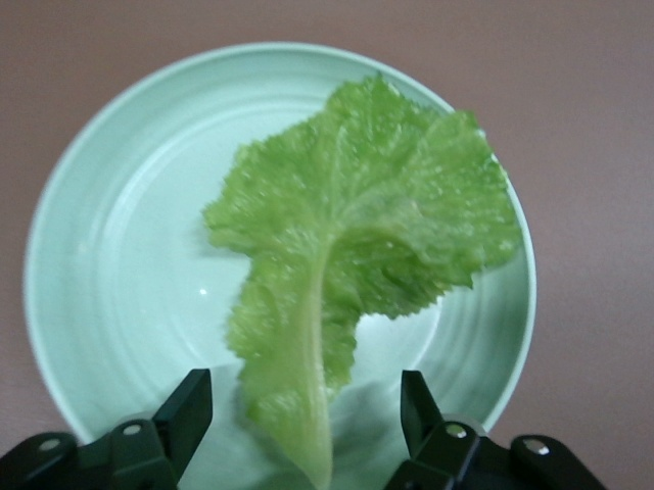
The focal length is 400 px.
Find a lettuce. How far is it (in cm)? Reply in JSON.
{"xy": [371, 208], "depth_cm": 16.4}
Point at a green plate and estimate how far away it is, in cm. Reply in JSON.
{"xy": [130, 295], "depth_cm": 15.4}
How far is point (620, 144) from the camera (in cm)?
23.0
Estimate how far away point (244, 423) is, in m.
0.151
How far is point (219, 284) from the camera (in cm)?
16.4
